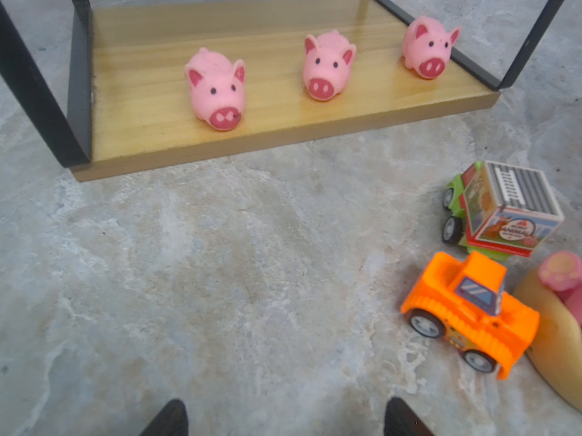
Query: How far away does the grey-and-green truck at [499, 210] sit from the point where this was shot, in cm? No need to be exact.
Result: 13
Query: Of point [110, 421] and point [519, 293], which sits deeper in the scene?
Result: point [519, 293]
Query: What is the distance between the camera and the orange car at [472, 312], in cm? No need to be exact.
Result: 11
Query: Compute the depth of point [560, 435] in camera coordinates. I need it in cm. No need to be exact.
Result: 11
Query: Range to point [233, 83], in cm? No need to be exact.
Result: 17
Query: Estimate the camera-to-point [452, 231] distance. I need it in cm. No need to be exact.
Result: 15
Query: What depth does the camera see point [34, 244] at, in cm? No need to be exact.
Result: 14
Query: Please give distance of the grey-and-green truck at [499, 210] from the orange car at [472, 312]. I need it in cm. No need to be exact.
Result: 4
